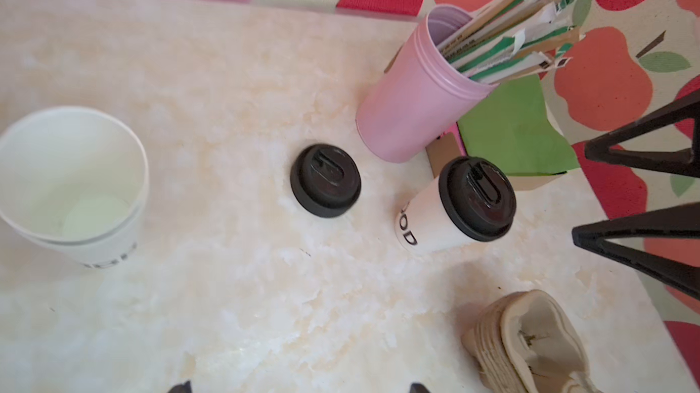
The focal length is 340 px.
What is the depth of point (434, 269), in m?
0.442
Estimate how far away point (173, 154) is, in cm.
37.8
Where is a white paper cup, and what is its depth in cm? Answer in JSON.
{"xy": [65, 175], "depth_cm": 27.7}
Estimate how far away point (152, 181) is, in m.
0.360
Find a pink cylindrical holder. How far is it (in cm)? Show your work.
Pixel: (423, 95)
Edges: (397, 55), (453, 123)
Span in pixels = √((453 − 397)² + (123 − 55)²) = 88 px
Actual span ≈ 9.8 cm
Distance from the camera = focal length × actual span / span in pixels = 340 × 9.8 / 88 = 37.9 cm
